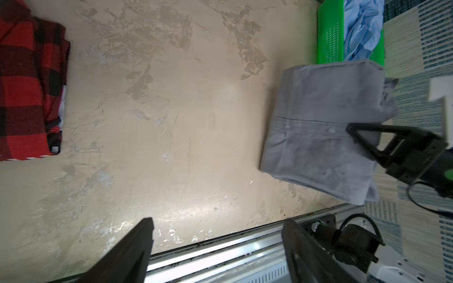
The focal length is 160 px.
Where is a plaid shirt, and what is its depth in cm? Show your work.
Pixel: (33, 44)
Endpoints: (34, 17), (34, 157)
Size in the image = 157 - 17 = 140 px
Physical size: about 19.4 cm
Distance from the camera = focal length * physical size / size in the image = 160 * 19.4 / 140 = 22.2 cm
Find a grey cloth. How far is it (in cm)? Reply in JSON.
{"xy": [329, 95], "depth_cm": 32.5}
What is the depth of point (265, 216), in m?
0.431
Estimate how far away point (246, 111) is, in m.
0.423
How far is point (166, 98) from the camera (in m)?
0.338
